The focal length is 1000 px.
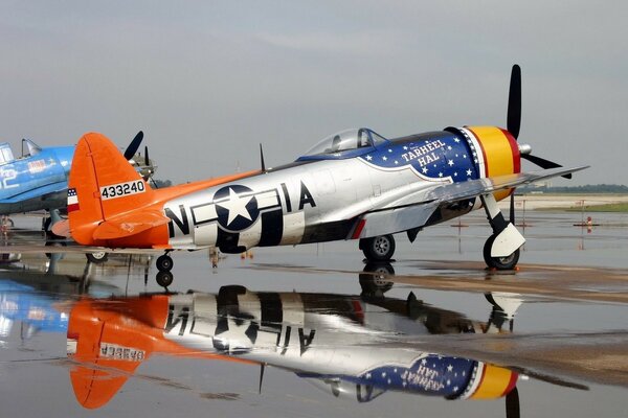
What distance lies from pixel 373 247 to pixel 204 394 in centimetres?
1463

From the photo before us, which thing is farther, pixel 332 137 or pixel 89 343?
pixel 332 137

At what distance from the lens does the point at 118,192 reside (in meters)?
17.3

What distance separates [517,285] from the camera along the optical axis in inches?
645

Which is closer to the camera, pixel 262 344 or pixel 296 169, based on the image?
pixel 262 344

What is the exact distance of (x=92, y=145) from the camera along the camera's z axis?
17.4m

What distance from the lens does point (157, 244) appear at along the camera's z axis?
17.2 metres

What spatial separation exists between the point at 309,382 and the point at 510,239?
12259 mm

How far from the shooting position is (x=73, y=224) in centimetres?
1722

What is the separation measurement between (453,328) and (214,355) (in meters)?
3.19

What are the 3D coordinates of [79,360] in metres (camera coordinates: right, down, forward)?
(-2.11, 1.36, 8.95)

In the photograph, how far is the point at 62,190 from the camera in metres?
31.5

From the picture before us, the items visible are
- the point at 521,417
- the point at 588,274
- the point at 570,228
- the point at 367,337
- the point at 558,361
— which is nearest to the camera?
the point at 521,417

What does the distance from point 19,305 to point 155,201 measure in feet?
15.2

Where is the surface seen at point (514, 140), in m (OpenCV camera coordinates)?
(4.41, -1.51, 21.97)

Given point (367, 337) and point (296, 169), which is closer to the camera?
point (367, 337)

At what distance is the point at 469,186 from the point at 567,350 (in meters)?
10.8

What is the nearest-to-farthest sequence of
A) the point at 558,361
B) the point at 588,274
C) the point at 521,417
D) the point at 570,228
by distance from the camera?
the point at 521,417, the point at 558,361, the point at 588,274, the point at 570,228

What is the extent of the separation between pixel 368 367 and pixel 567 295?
700 centimetres

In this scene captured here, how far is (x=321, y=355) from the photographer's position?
929 cm

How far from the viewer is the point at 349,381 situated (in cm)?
798

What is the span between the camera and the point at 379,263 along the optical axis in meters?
21.7

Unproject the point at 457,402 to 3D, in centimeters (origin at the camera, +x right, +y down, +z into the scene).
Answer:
(106, 143, 734)
